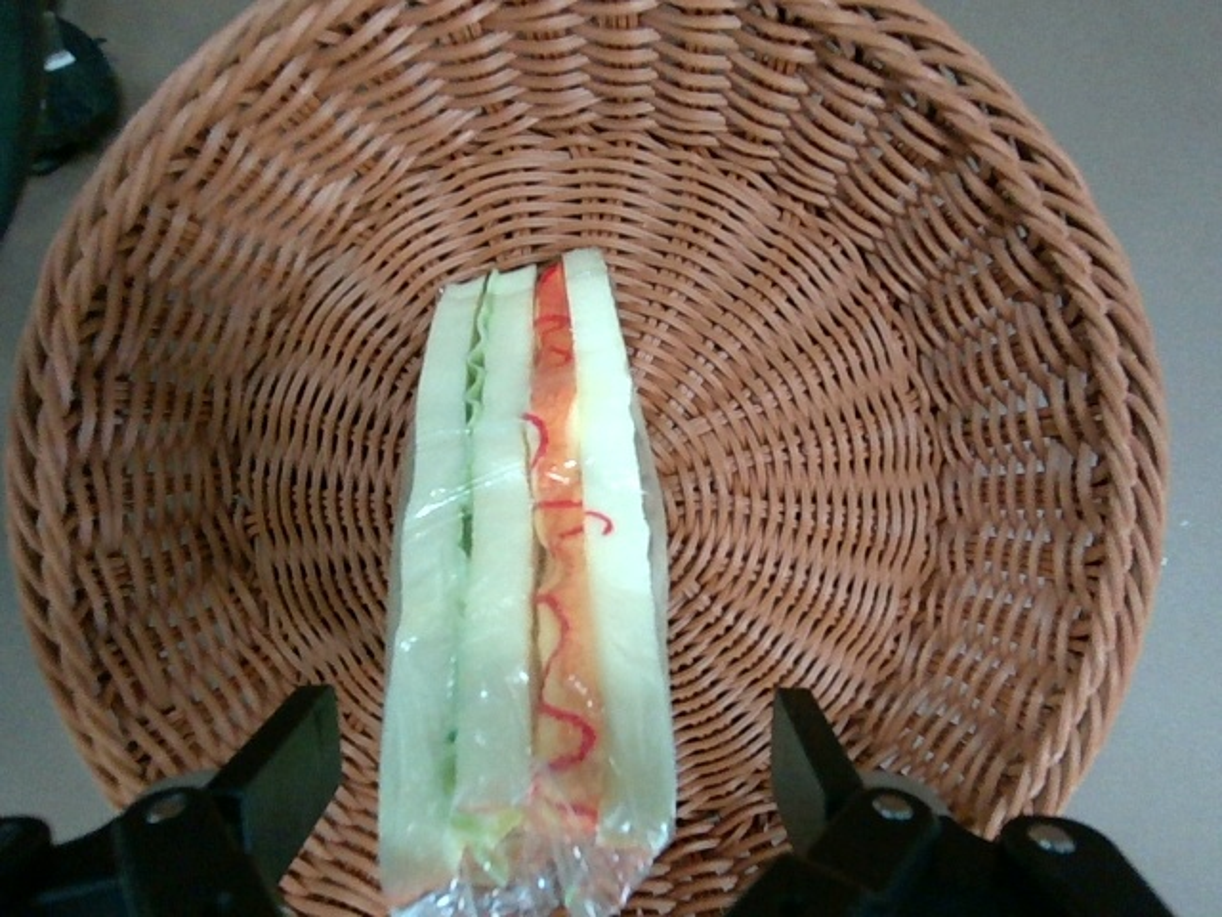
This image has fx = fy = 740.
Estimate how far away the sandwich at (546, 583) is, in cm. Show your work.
Actual size ≈ 5.5 cm
Endpoints: (392, 583), (667, 583)
Size in pixels = 667 - 392 = 275 px
Distance = focal length · actual size / size in pixels = 740 · 5.5 / 275 = 14.8 cm
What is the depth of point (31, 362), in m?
0.181
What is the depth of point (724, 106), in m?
0.202
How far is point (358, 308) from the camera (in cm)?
22.0
